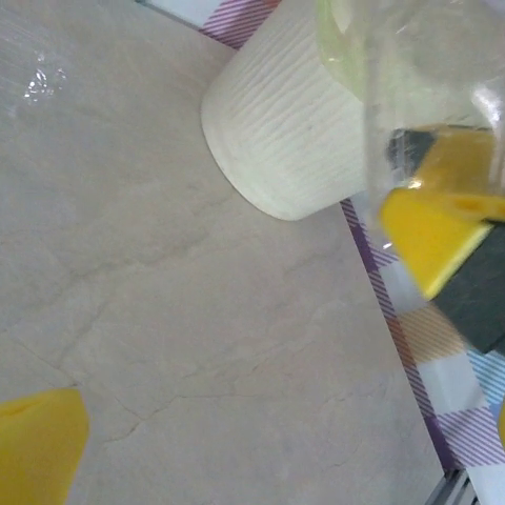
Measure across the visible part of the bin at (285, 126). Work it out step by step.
Real span ≈ 21.0 cm
Edge pixels: (247, 41), (322, 209)
Span in the image = √((322 − 247)² + (209 − 41)²) = 184 px
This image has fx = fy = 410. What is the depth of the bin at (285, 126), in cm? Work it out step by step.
Distance = focal length × real span / span in the image = 410 × 21.0 / 184 = 46.8 cm
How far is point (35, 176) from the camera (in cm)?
32.1
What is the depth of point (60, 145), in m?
0.347
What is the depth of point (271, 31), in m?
0.423
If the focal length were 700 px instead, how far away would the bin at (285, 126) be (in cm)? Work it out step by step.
Distance = focal length × real span / span in the image = 700 × 21.0 / 184 = 79.9 cm
